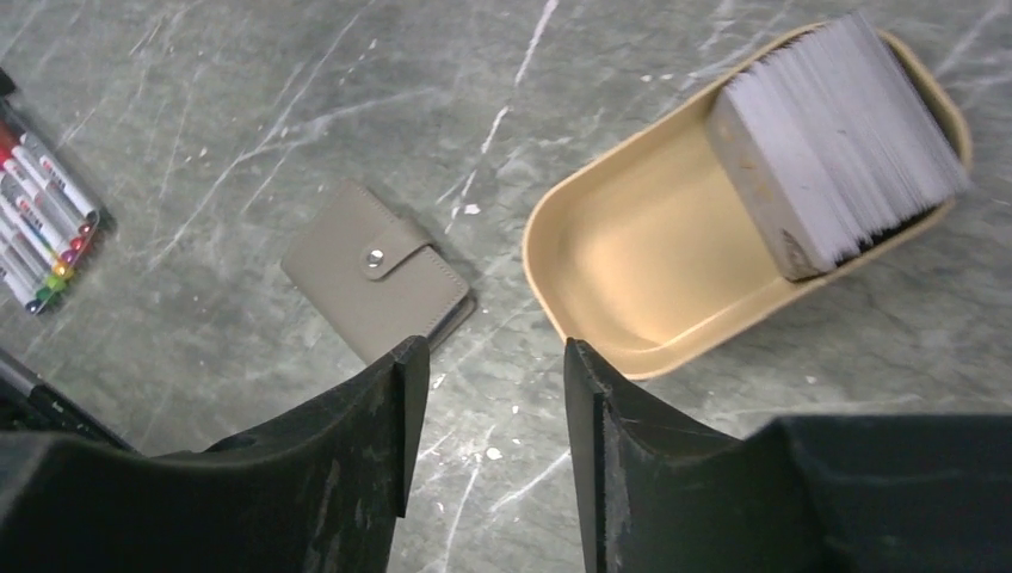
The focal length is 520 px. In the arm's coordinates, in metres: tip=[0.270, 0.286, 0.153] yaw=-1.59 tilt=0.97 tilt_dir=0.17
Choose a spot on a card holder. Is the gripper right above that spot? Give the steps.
Card holder: at (363, 263)
Spot straight below the gripper: (573, 336)
Error right in the picture ≈ -0.119 m
Error up in the picture ≈ 0.041 m
Picture right, in the arm's axes = (cos(yaw), sin(yaw)) = (cos(-1.59), sin(-1.59)) = (-0.019, -1.000)
Picture up, in the arm's axes = (-sin(yaw), cos(yaw)) = (1.000, -0.019)
Move = error right · picture right + error up · picture up = -0.119 · (-0.019, -1.000) + 0.041 · (1.000, -0.019) = (0.043, 0.118) m
Target = tip + move = (0.270, 0.286) + (0.043, 0.118) = (0.313, 0.404) m
Distance to move = √(0.043² + 0.118²) = 0.126 m
Lined up (within 0.02 m)? 0.126 ≥ 0.02, so no
